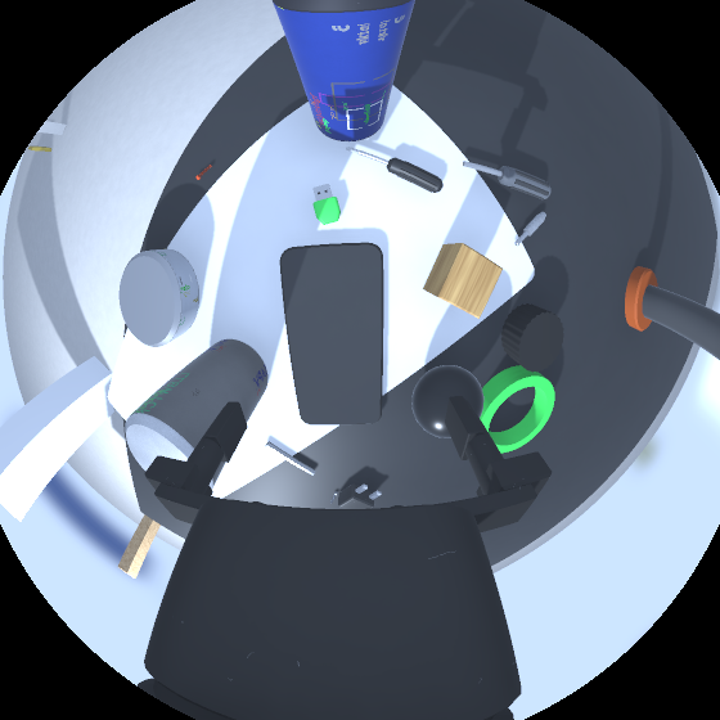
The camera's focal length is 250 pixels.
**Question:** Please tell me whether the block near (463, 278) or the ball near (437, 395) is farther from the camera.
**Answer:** The ball

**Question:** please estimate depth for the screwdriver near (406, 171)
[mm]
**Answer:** 136 mm

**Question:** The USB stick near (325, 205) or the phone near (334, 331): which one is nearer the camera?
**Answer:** The USB stick

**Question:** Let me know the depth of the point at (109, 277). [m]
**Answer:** 0.767 m

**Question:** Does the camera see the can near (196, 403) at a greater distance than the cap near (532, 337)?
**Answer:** Nope

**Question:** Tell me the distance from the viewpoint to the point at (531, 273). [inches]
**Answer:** 6.9 in

